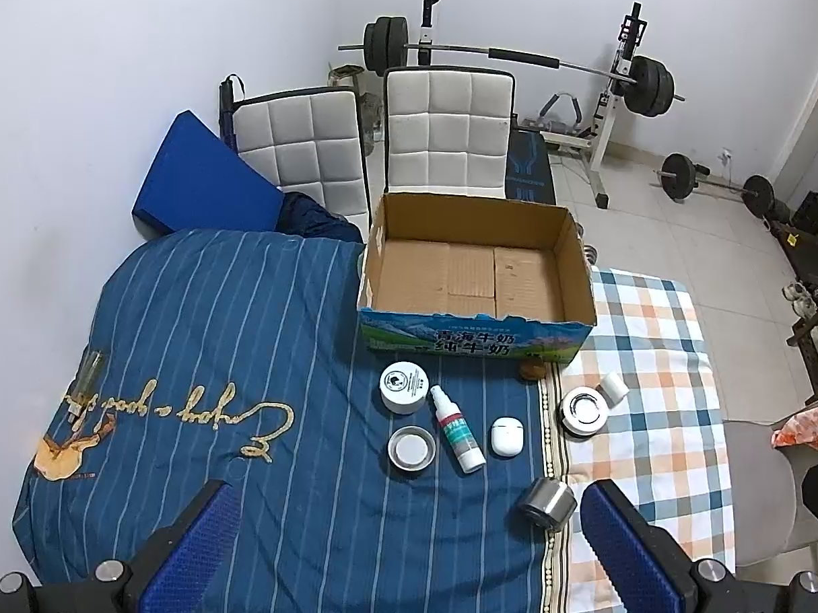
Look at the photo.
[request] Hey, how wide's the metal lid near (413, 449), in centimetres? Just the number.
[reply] 6.5
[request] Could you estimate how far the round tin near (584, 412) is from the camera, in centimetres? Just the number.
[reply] 56.0
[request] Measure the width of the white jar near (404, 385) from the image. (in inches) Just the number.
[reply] 2.6
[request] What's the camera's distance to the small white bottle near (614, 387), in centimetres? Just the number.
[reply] 57.1
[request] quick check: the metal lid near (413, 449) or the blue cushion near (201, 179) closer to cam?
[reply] metal lid
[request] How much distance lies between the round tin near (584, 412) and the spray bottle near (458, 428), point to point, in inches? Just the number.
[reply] 7.5
